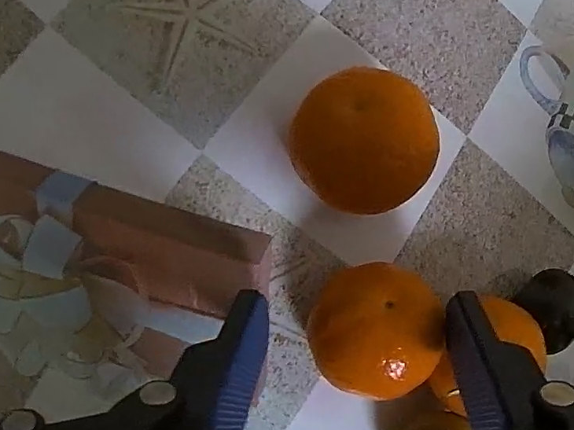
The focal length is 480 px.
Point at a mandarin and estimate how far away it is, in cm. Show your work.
Location: (363, 141)
Endpoints: (313, 88), (417, 191)
Span in the image = sqrt((417 - 313)**2 + (191 - 88)**2) = 146 px
Real span ~ 3.8 cm
Distance = focal length * real span / span in the image = 480 * 3.8 / 146 = 12.5 cm
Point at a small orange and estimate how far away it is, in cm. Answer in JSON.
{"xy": [376, 321], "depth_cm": 11.2}
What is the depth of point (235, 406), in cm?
8.0
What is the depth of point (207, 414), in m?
0.07
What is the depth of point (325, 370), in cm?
11.5
